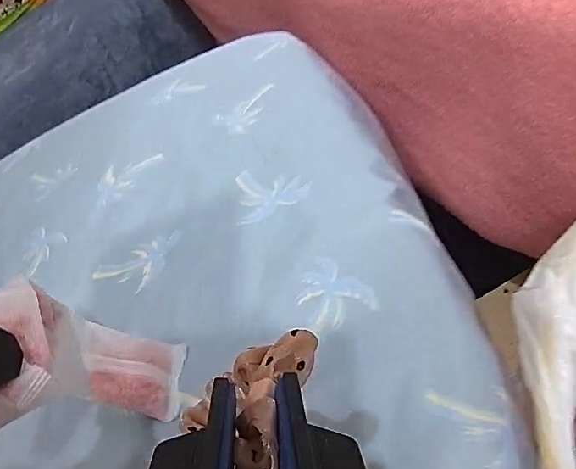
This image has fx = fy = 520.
(1) Is point (235,128) located more distant from the camera compared to point (383,177)?
A. No
B. Yes
Solution: B
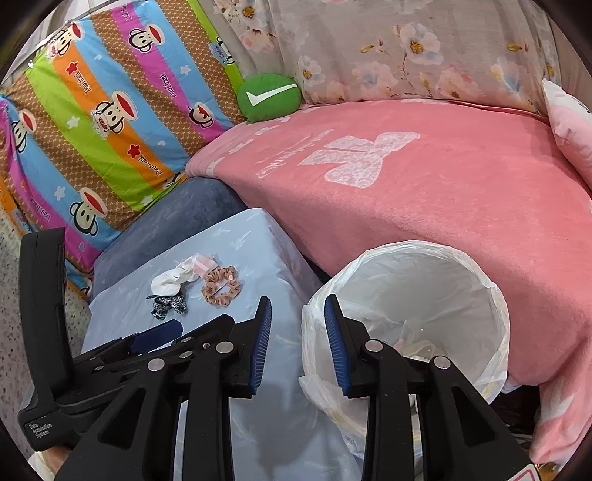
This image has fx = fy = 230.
(2) Is point (107,268) located more distant from the camera compared to point (306,424)?
A. No
B. Yes
Solution: B
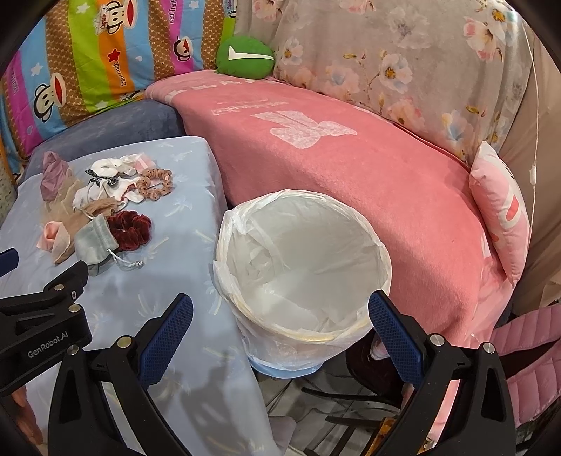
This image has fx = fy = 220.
(3) Is point (134,322) located more distant from the camera compared to point (134,222)?
A. Yes
B. No
Solution: B
